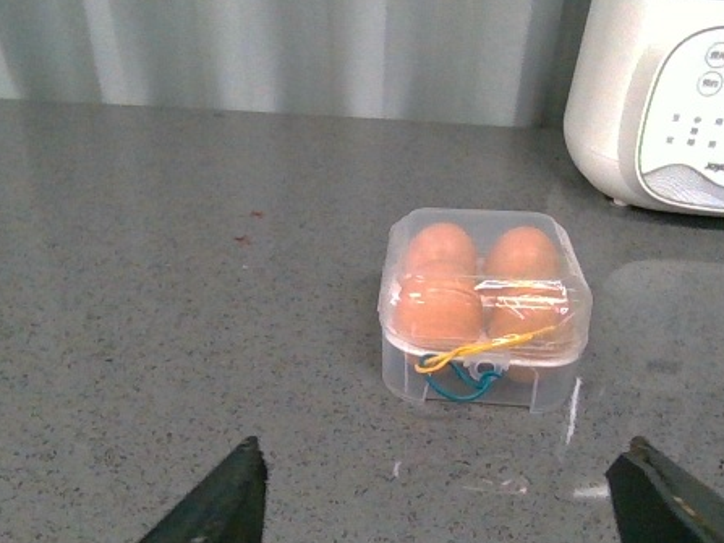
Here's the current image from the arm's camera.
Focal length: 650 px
The width of the egg at [438, 307] is 0.04 meters.
The camera is separated from the egg at [438, 307] by 0.29 meters.
